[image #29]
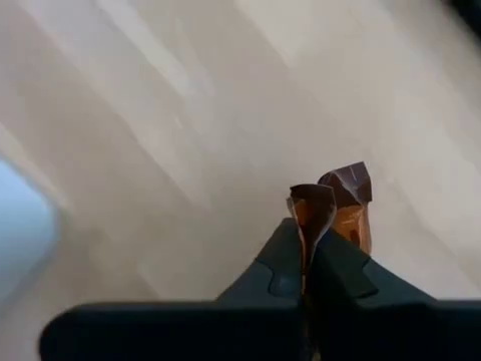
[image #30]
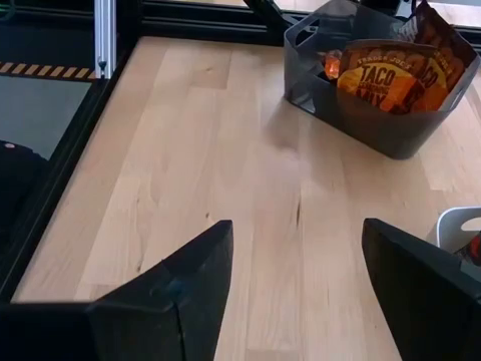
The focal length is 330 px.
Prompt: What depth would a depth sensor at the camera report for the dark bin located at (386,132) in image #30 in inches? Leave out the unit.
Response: 13.5

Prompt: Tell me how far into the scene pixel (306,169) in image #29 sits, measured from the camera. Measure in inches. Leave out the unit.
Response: 7.2

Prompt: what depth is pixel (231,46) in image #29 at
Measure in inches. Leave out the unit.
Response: 7.2

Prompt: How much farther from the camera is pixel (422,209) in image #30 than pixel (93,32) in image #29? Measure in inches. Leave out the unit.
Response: 5.6

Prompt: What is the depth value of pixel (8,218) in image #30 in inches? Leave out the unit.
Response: 12.3

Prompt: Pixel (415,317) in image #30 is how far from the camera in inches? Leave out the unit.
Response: 2.9

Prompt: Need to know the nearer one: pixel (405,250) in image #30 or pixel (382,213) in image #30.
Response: pixel (405,250) in image #30

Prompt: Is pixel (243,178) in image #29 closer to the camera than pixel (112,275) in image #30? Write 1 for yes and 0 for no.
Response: 1

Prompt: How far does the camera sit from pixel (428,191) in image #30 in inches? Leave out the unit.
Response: 13.4

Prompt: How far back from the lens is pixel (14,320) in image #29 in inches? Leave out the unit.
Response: 7.1

